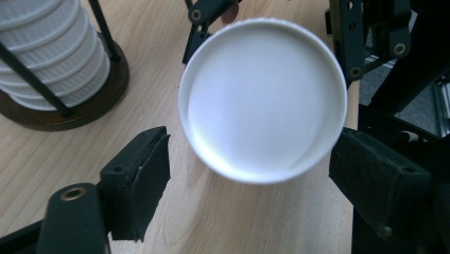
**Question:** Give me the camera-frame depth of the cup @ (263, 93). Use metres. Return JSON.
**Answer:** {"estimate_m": 0.082}

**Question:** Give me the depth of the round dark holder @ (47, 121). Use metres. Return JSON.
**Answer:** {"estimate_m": 0.173}

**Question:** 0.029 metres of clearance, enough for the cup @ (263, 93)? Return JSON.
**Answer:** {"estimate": false}

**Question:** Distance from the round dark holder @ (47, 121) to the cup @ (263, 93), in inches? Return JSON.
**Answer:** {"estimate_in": 6.9}

